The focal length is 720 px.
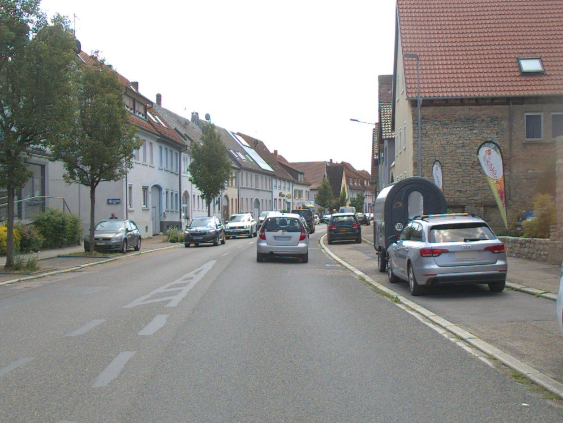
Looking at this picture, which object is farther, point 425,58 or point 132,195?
point 132,195

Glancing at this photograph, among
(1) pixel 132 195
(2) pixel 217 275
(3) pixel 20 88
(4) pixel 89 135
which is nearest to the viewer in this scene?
(2) pixel 217 275

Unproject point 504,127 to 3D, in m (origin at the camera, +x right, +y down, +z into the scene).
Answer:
(11.43, -4.13, 37.25)

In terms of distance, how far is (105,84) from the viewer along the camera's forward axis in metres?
29.5

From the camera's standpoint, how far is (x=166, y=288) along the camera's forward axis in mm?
15147

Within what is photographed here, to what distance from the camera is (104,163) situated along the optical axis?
2838 centimetres

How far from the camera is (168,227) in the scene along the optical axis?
4566 cm

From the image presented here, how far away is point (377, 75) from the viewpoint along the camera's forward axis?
204 ft

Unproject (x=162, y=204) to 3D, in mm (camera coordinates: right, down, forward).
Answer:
(-8617, -500, 52231)

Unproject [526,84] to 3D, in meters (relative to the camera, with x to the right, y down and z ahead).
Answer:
(12.29, -6.08, 36.50)

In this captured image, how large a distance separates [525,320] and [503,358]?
2.41m

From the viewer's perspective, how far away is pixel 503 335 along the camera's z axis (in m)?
9.03

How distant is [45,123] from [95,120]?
23.6 feet

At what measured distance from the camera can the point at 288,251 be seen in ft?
77.9

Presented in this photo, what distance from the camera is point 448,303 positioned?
12073 millimetres

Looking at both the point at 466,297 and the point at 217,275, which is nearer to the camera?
the point at 466,297

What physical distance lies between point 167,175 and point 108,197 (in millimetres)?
11718

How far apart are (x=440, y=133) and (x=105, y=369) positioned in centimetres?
3232

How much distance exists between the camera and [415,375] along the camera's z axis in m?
6.88

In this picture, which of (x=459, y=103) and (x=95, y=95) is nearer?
(x=95, y=95)

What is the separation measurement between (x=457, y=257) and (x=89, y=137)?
18.3 m

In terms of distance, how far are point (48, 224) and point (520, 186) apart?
22.6m

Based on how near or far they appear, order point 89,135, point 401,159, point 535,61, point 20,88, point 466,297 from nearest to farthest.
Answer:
point 466,297, point 20,88, point 89,135, point 535,61, point 401,159
